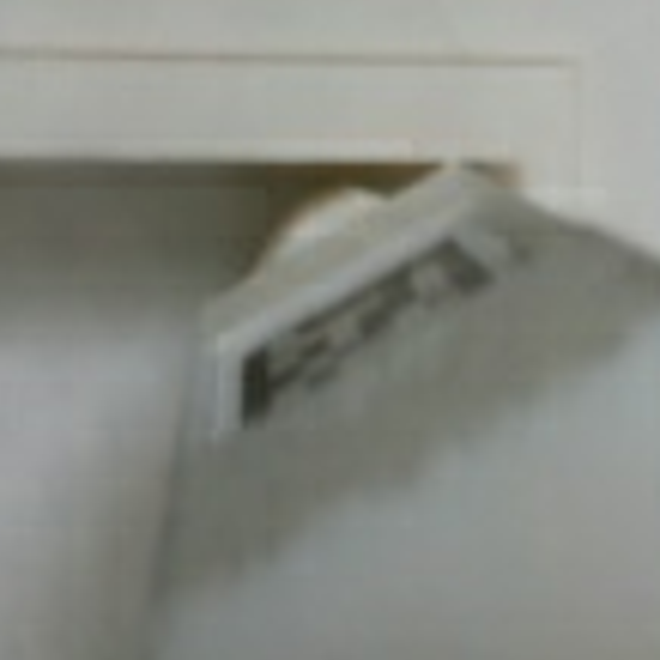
> is the point at column 87, row 614 nearer to camera compared to the point at column 626, row 136
No.
> Report the depth value at the point at column 578, row 75.
About 10.9 cm.
> the depth at the point at column 208, row 142?
About 10.6 cm.
> What is the distance between the point at column 99, row 3 and the point at column 87, row 614, measured point to point?
About 5.3 cm.
> If I'm looking through this camera, how far away is the point at column 166, row 142?
About 10.6 cm.
> Tell me the distance from the viewpoint to the point at column 99, row 3.
About 10.5 cm.
> Camera distance of the point at column 311, row 15?
About 10.6 cm.
